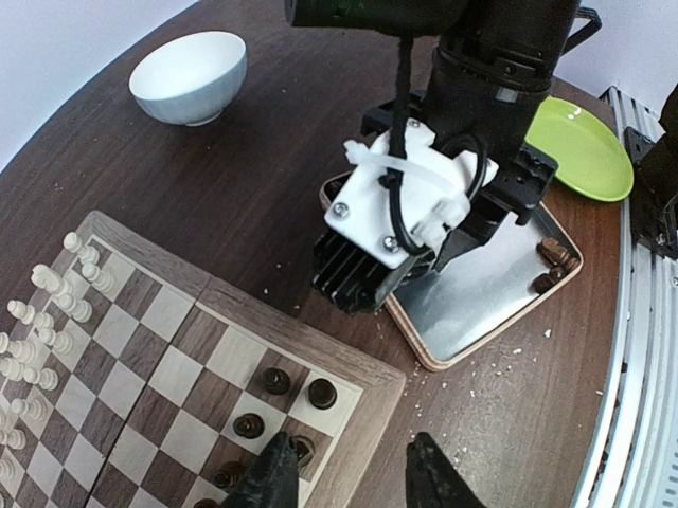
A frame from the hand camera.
Compared with the fingertips, the dark pawn at pixel 321,391 sits off to the side by 1.8cm left.
The arm's lateral step to align the jaws with the white bowl at pixel 184,84 is 18.1cm left.
Along where the gripper points, the separation between its tips and the white bowl at pixel 184,84 is 30.9cm.
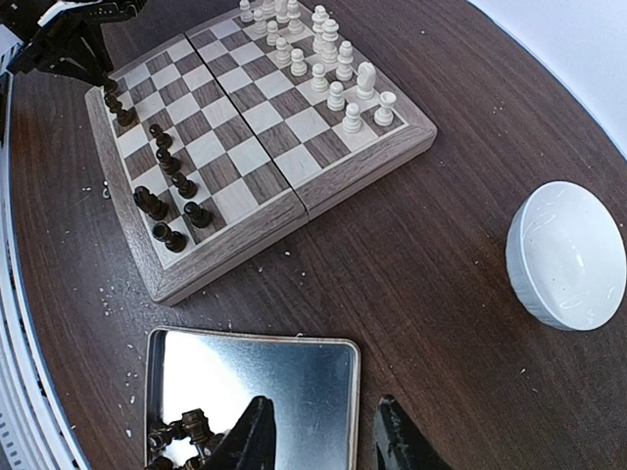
Compared with the fingertips, the bowl at pixel 564,252 sits off to the side by 21.7cm right.
The arm's lateral step to align the jaws with the dark pawn at pixel 174,242 is 11.2cm left.
Along where the gripper points, the separation between its tips and the dark pawn at pixel 174,242 is 15.2cm.
